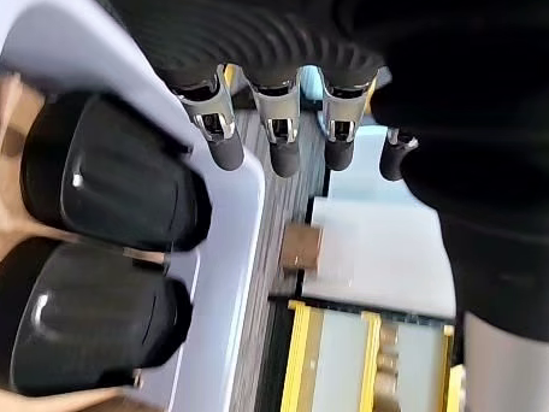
Estimate the camera's range to the point at x=104, y=377.
1. 20 centimetres
2. 35 centimetres
Answer: 2
Estimate the camera's range to the point at x=294, y=255.
1. 102 centimetres
2. 163 centimetres
Answer: 2
Quick one: the point at x=462, y=275 nearer the lens than the point at x=377, y=322?
1. No
2. Yes
Answer: 2
